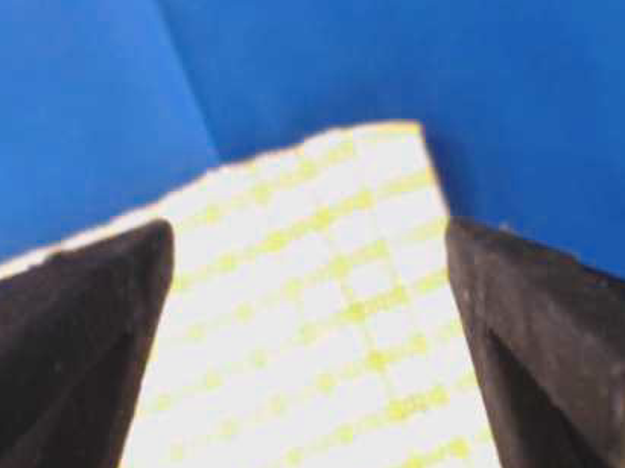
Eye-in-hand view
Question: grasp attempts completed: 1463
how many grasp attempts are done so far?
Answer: 1463 grasp attempts

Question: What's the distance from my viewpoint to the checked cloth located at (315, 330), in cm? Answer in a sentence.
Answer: From the lens, the checked cloth located at (315, 330) is about 25.6 cm away.

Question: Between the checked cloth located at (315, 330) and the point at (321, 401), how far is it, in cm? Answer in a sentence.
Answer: Taking depth into account, the point at (321, 401) and the checked cloth located at (315, 330) are 1.8 cm apart.

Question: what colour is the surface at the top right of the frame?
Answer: It's blue.

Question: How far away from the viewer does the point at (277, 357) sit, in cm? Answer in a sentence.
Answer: In this image, the depth of the point at (277, 357) is roughly 25.4 cm.

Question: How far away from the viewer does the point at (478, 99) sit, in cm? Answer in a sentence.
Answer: The camera is separated from the point at (478, 99) by 27.2 cm.

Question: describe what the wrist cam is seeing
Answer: A pale cloth-like item with a yellow checked pattern lies on a blue surface, with a dark gripper finger at each side of the frame.

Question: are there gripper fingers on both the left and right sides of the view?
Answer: Yes, there's one on each side.

